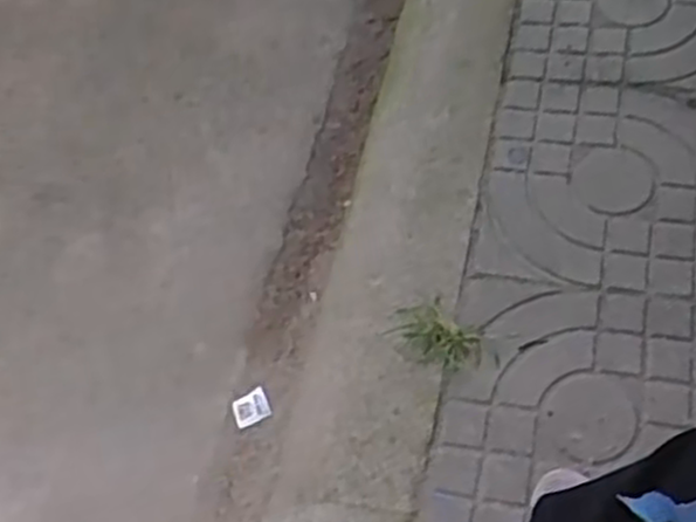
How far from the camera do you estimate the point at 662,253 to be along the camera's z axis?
3.251 ft

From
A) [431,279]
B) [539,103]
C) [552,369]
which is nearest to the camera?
[552,369]

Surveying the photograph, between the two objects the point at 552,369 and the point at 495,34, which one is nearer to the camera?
the point at 552,369

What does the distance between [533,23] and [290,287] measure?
1.599ft

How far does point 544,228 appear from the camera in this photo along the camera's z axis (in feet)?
3.416

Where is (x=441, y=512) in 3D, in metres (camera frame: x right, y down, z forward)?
(0.092, 0.248, 0.874)

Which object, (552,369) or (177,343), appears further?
(177,343)

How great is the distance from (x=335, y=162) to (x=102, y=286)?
1.097ft

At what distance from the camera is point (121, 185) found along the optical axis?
4.036 ft

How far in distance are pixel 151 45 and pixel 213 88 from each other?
0.133m

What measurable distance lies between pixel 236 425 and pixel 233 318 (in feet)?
0.439

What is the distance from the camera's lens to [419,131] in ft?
3.731

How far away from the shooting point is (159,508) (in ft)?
3.250

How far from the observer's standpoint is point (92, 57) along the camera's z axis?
1.356 meters

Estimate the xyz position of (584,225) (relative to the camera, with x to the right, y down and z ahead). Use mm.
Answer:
(278, -42, 1034)

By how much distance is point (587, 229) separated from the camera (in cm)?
102.9

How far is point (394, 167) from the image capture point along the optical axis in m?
1.125

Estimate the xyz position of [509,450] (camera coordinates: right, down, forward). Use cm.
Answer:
(16.4, 19.2, 89.4)

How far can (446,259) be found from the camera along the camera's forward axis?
1.038 metres

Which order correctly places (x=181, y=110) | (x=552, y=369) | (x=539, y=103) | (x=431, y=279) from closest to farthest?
(x=552, y=369) < (x=431, y=279) < (x=539, y=103) < (x=181, y=110)

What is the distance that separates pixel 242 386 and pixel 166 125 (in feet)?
1.372

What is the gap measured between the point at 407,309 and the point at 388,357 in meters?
0.057

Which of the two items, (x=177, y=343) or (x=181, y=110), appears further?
(x=181, y=110)
